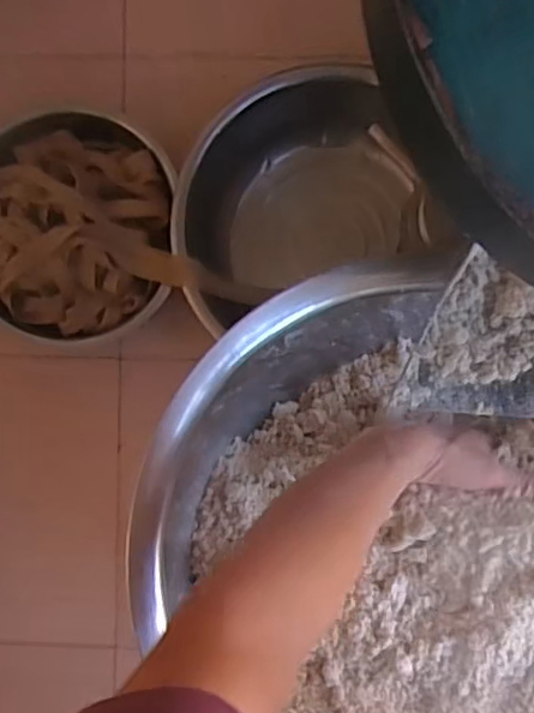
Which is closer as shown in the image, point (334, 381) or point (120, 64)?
point (334, 381)

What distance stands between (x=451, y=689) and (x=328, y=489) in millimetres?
219

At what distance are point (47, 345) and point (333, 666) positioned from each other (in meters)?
1.044

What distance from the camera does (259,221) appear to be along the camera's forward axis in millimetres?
1292

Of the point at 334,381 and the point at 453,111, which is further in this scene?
the point at 334,381

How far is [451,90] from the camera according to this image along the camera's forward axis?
0.214 meters

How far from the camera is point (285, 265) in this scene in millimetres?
1296

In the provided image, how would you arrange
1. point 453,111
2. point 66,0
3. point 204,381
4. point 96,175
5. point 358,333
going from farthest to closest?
point 66,0 → point 96,175 → point 358,333 → point 204,381 → point 453,111

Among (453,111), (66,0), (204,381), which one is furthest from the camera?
(66,0)

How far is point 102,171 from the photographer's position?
126.0 centimetres

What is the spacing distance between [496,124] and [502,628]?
43.4 cm

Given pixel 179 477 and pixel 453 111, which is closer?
pixel 453 111

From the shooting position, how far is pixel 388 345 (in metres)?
0.634

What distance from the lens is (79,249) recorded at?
49.23 inches

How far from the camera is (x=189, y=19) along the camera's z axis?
137.9 centimetres

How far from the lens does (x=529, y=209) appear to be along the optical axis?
21.4cm

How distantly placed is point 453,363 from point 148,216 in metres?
0.898

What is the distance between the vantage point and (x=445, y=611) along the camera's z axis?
0.545 m

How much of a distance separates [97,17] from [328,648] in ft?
5.350

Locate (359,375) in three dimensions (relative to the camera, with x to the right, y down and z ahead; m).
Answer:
(0.086, 0.018, 0.636)

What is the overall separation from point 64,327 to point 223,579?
0.989 metres

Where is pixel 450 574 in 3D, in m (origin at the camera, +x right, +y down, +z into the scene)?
(0.150, 0.178, 0.544)

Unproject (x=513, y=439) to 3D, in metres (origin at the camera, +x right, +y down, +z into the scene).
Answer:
(0.216, 0.074, 0.598)
